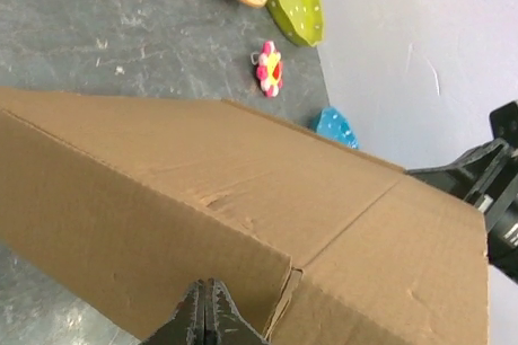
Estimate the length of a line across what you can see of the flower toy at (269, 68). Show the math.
Physical size ≈ 6.7 cm
Opposite edges: (269, 41), (269, 96)
Size in the image = 96 − 41 = 55 px
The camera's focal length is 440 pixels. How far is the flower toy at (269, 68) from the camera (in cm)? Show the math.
Distance = focal length × physical size / size in the image = 440 × 6.7 / 55 = 53.6 cm
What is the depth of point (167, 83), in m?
0.42
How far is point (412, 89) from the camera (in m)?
0.72
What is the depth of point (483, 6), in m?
0.66
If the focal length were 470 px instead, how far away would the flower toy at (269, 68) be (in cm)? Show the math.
Distance = focal length × physical size / size in the image = 470 × 6.7 / 55 = 57.3 cm
